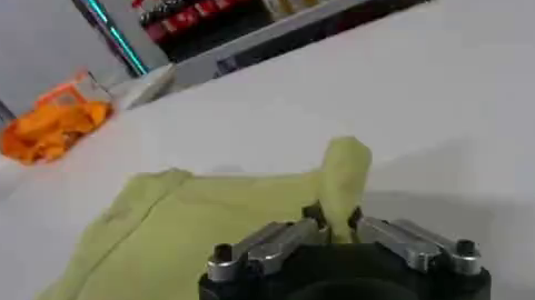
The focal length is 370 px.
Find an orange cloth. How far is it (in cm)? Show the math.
Pixel: (46, 131)
Edge pixels: (5, 155), (104, 102)
Apparent span = √((104 − 5)² + (155 − 102)²) = 112 px
Real span ≈ 23.4 cm
Distance = focal length × real span / apparent span = 370 × 23.4 / 112 = 77.3 cm
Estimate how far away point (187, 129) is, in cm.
51.3
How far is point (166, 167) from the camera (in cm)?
43.8
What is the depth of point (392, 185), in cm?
25.0
